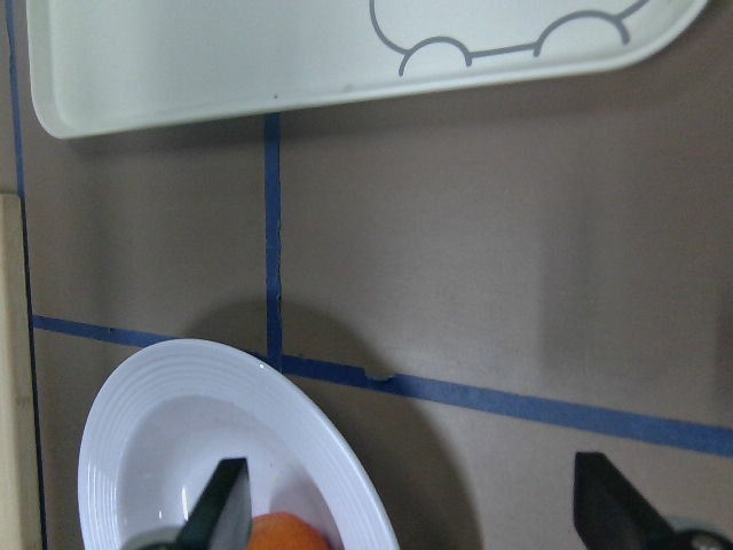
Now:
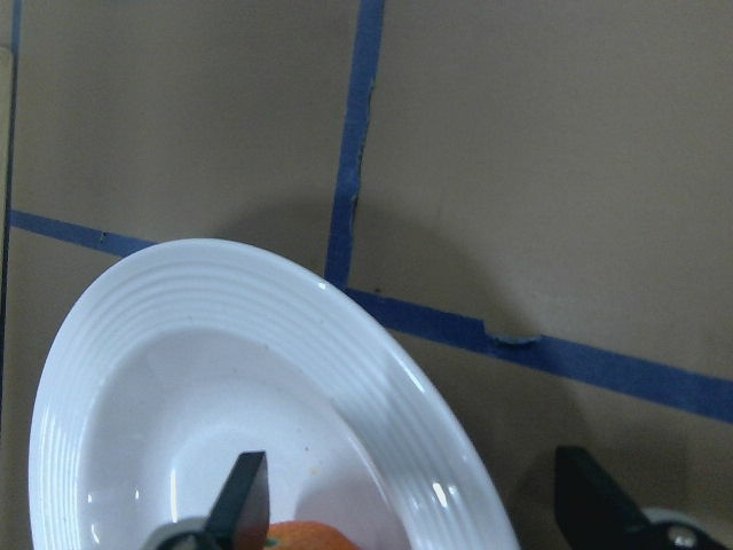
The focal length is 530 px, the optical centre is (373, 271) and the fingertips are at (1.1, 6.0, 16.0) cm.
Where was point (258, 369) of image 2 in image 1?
[231, 417]
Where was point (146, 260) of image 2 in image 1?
[148, 355]
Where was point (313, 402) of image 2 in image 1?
[269, 435]
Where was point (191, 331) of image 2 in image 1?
[184, 398]
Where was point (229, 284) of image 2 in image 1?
[204, 367]
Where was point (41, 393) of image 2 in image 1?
[84, 450]
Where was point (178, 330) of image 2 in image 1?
[175, 398]
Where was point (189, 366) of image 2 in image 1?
[185, 420]
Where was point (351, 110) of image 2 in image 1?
[268, 240]
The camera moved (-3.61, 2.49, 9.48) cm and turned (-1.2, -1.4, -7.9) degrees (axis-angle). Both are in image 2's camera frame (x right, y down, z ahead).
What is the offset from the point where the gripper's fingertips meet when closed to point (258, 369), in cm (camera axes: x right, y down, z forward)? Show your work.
Match in image 1: (231, 417)
Lens distortion: small
Without the rotation = (231, 417) rotated by (1.2, 1.4, 7.9) degrees = (228, 385)
Parallax in x = 228 − 258 = -30 px
Pixels from centre = 228 − 373 = -145 px
Depth = (focal length × move right − pixels from centre × move ahead) ÷ parallax = (530 × (-3.61) − (-145) × 9.48) ÷ (-30) = (-1913.3 − (-1374.6)) ÷ (-30) = -538.7 ÷ (-30) = 18.0 cm
Right of the camera = (x − centre x) × depth ÷ focal length = (258 − 373) × 18.0 ÷ 530 = -3.9 cm
Down from the camera = (y − centre y) × depth ÷ focal length = (369 − 271) × 18.0 ÷ 530 = 3.3 cm
From the fingertips = (right, down, depth) − fingertips = (-3.9, 3.3, 18.0) − (1.1, 6.0, 16.0) = (-5.0, -2.7, 2.0) cm
Between the fingers? no
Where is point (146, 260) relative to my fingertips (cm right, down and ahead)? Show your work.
Match in image 1: (148, 355)
Lens distortion: small
Without the rotation = (148, 355) rotated by (1.2, 1.4, 7.9) degrees = (155, 313)
Parallax in y = 313 − 260 = 53 px
Pixels from centre = 313 − 271 = 42 px
Depth = (focal length × move down − pixels from centre × move ahead) ÷ parallax = (530 × 2.49 − 42 × 9.48) ÷ 53 = (1319.7 − 398.16) ÷ 53 = 921.54 ÷ 53 = 17.4 cm
Right of the camera = (x − centre x) × depth ÷ focal length = (146 − 373) × 17.4 ÷ 530 = -7.5 cm
Down from the camera = (y − centre y) × depth ÷ focal length = (260 − 271) × 17.4 ÷ 530 = -0.4 cm
From the fingertips = (right, down, depth) − fingertips = (-7.5, -0.4, 17.4) − (1.1, 6.0, 16.0) = (-8.6, -6.4, 1.4) cm
Between the fingers? no
